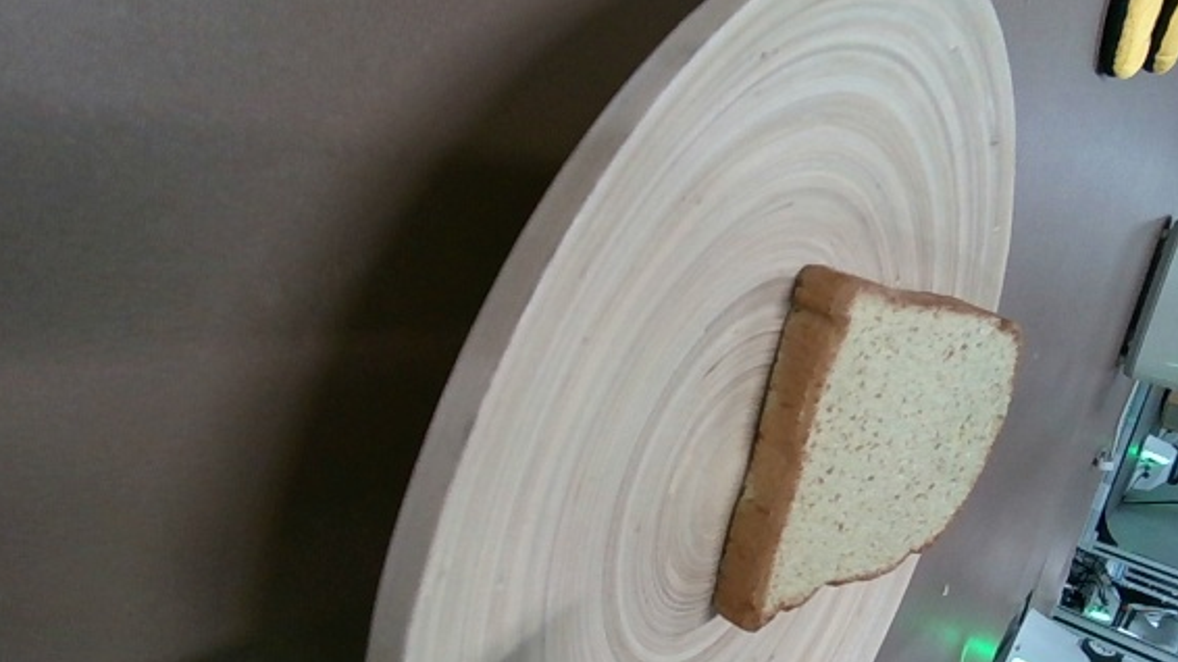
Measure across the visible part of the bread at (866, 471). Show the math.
Real size ≈ 10.6 cm
Edges: (836, 584), (916, 292)
Size in the image = √((916 - 836)² + (584 - 292)²) = 303 px
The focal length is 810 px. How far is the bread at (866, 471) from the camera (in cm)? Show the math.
Depth = focal length · real size / size in the image = 810 · 10.6 / 303 = 28.3 cm
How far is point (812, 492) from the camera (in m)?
0.254
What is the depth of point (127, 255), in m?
0.108
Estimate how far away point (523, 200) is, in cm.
16.2
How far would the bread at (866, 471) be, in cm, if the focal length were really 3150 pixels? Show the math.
Depth = focal length · real size / size in the image = 3150 · 10.6 / 303 = 110.2 cm
